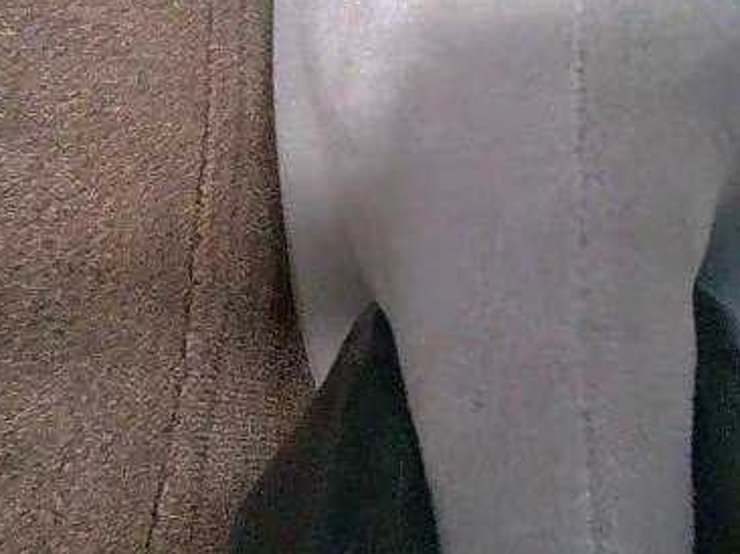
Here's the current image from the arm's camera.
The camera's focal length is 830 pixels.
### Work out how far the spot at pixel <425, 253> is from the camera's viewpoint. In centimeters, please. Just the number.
6.7

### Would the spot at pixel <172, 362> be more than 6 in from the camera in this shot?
no

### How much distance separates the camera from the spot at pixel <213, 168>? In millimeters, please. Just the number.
108

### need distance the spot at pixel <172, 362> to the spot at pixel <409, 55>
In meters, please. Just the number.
0.048

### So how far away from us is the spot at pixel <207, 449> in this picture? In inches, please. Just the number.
3.8

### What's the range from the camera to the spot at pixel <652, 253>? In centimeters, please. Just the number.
6.2

